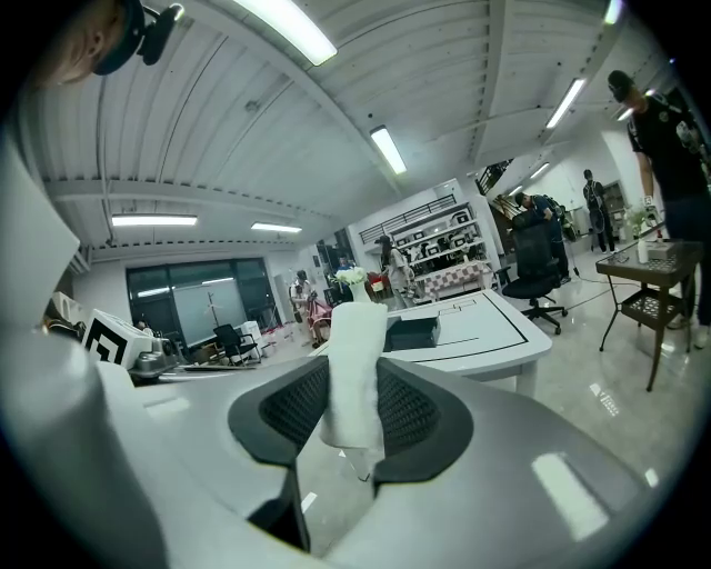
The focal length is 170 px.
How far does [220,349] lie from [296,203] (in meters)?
3.482

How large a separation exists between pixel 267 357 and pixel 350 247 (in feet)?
13.584

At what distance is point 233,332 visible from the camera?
2998mm

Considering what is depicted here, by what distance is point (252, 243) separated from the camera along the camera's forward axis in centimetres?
438.9

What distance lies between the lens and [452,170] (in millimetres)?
3260

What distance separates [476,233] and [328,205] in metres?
3.537

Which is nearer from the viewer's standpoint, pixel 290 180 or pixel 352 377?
pixel 352 377

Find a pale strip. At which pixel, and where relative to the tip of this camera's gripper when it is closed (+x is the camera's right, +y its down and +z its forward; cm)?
(356, 333), offset (0.8, -2.1, -1.1)

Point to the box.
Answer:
[409,331]

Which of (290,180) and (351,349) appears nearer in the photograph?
(351,349)

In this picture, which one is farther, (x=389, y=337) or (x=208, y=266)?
(x=208, y=266)

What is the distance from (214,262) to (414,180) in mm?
5620

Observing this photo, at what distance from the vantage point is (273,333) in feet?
12.330

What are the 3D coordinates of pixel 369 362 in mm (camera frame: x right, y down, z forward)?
(8, 48, 89)

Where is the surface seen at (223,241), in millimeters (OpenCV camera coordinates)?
(-3301, -939, 3540)

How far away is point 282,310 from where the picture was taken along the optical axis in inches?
185.96

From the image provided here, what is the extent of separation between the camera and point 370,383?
0.089 m

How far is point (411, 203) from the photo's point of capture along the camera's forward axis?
5.631 meters

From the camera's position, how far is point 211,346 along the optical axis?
2.707 m
